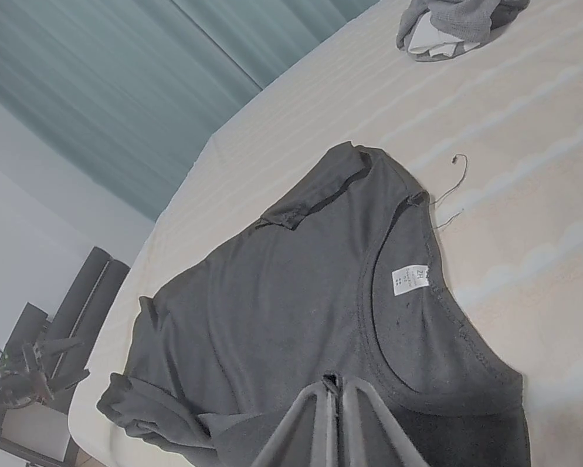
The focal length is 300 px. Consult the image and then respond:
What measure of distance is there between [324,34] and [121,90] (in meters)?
1.33

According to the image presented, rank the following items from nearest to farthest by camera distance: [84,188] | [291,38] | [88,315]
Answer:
1. [291,38]
2. [88,315]
3. [84,188]

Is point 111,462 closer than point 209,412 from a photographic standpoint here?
No

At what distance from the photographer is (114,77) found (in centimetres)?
168.6

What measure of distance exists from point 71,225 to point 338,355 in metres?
2.52

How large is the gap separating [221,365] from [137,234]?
2.54 m

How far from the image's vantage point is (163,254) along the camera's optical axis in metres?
0.81

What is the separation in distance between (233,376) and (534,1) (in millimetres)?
629

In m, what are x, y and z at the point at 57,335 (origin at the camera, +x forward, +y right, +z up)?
(1.693, -1.542, -0.656)

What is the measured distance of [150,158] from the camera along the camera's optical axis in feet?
7.17

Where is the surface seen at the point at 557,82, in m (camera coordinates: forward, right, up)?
(0.199, 0.244, 0.142)

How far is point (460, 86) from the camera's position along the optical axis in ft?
1.00

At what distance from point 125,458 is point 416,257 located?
49.8 cm

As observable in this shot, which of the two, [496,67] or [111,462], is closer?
[496,67]

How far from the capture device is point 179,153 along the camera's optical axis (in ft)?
6.96

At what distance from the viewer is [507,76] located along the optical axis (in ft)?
0.83

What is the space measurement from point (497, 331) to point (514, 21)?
1.387ft

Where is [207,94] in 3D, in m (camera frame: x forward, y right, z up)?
(1.751, -0.526, 0.839)

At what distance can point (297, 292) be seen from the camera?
301 mm

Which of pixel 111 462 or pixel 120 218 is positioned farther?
pixel 120 218

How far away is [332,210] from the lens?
33.9 cm

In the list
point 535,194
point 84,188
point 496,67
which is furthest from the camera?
point 84,188

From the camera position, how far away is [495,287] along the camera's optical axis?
0.16 m
